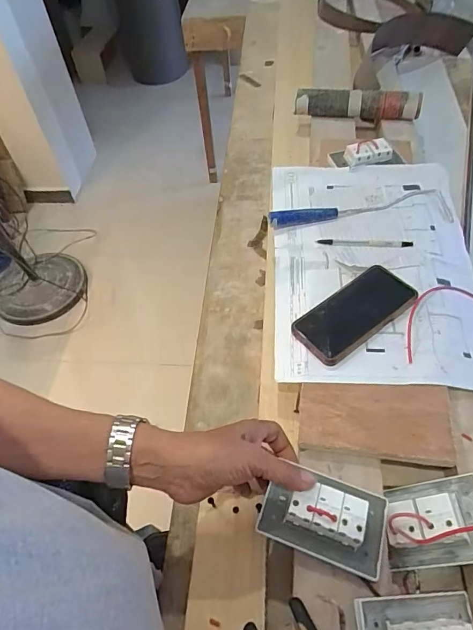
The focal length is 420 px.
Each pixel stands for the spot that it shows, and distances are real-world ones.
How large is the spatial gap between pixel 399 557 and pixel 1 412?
1.353 feet

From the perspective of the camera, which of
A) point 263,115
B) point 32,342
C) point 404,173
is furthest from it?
point 32,342

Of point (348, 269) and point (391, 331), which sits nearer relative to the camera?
point (391, 331)

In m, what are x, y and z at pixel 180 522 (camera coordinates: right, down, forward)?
(-0.064, 0.241, 0.488)

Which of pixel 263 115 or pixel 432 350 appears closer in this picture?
pixel 432 350

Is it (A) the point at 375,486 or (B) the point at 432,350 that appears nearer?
(A) the point at 375,486

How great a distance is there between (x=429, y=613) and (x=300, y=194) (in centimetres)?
60.8

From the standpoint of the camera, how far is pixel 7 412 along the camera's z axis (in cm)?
35.6

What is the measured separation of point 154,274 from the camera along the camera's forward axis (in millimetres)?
2155

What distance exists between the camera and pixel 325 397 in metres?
0.496

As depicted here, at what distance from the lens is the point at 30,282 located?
1859mm

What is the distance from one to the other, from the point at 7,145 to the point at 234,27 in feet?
4.223

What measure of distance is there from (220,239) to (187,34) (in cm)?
175.7

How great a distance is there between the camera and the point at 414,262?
61.3 cm

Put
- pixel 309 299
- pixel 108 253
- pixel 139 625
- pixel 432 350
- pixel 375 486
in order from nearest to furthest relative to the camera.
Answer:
pixel 139 625 → pixel 375 486 → pixel 432 350 → pixel 309 299 → pixel 108 253

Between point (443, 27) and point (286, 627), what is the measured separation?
1.583 meters

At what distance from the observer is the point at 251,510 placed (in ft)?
1.545

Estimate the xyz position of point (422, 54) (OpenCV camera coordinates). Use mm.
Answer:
(579, -811, 1309)

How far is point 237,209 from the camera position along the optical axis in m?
0.845

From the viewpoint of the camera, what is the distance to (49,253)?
6.950ft

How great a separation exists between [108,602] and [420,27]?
1.630 metres

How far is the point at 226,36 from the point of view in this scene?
200.4 cm

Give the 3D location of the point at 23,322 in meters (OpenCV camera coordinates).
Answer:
(-0.945, 0.034, 1.864)
